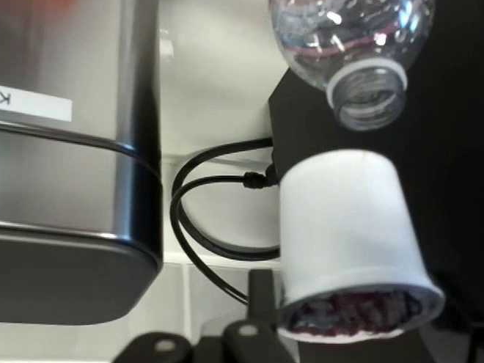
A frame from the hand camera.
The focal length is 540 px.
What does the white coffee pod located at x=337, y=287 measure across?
Looks like 39 millimetres.
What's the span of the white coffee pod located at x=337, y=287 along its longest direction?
Probably 58 millimetres.
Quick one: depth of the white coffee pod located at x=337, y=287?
Approximately 140 millimetres.
